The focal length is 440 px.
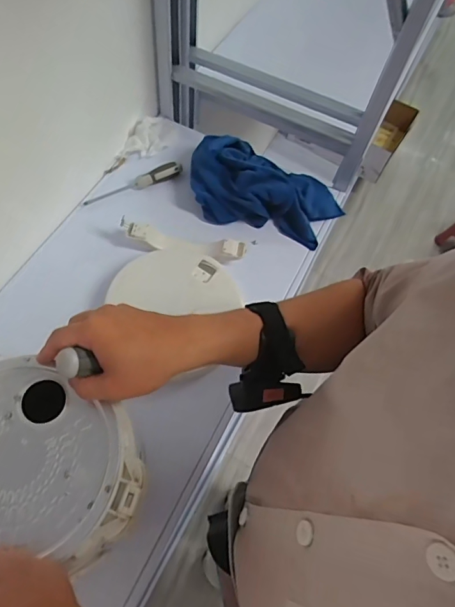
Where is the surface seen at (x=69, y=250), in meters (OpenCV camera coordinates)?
(-0.271, -0.092, 0.744)

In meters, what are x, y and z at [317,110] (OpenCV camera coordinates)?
(0.168, -0.359, 0.816)

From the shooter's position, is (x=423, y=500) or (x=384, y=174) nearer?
(x=423, y=500)

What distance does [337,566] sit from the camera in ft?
0.88

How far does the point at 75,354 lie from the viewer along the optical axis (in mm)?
394

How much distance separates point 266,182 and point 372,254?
1530 millimetres

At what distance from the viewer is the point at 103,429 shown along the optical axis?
0.42 metres

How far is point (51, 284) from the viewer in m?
0.74

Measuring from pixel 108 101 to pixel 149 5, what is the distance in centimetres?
17.7

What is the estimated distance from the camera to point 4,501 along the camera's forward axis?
15.31 inches

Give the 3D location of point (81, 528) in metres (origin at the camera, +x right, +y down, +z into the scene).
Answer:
(-0.125, 0.192, 0.383)

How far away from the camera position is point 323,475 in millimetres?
327

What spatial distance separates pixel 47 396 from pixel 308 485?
0.26 metres

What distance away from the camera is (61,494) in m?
0.40

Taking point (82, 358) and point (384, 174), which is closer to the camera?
point (82, 358)

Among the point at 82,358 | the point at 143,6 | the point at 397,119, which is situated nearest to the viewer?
the point at 82,358

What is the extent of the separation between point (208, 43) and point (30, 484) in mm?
2075

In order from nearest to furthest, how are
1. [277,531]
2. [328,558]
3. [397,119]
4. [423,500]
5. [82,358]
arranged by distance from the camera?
[423,500], [328,558], [277,531], [82,358], [397,119]

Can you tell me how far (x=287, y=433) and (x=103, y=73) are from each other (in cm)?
70.3

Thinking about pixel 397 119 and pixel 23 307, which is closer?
pixel 23 307

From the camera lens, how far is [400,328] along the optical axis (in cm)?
31.4

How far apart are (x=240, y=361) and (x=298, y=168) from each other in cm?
197.9

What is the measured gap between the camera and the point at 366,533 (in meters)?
0.25
